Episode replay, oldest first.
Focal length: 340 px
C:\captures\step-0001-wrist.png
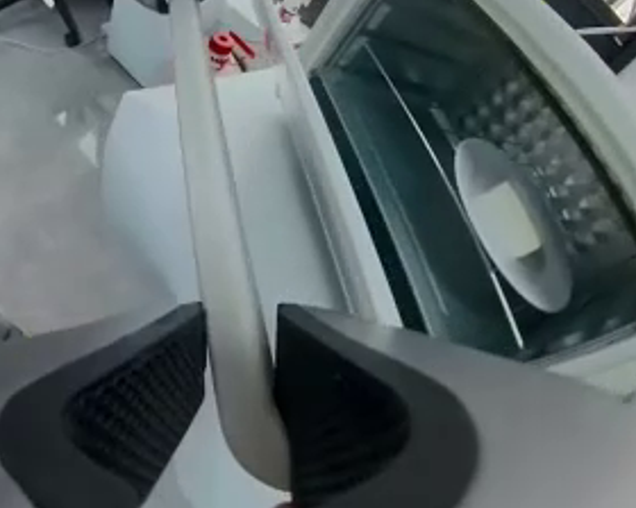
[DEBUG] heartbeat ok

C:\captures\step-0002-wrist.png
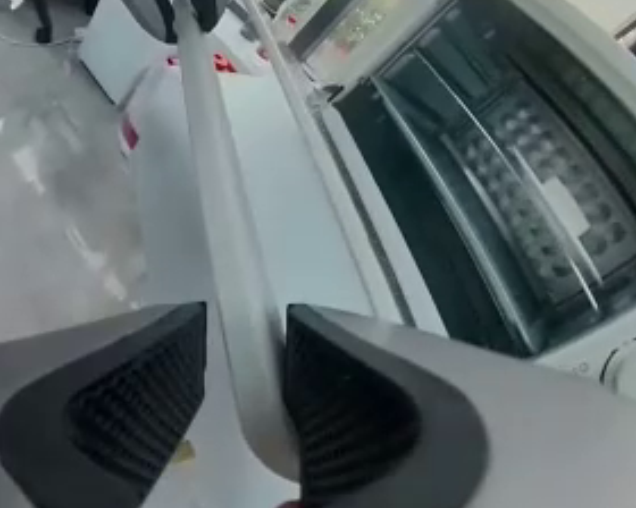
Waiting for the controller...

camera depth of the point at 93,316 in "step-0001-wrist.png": 31 inches.
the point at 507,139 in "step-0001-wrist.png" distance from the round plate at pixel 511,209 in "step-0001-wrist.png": 9 inches.
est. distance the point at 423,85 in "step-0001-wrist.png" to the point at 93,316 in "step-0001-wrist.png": 35 inches.
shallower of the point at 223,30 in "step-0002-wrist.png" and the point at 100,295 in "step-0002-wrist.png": The point at 100,295 in "step-0002-wrist.png".
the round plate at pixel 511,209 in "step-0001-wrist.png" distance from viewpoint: 9 inches.
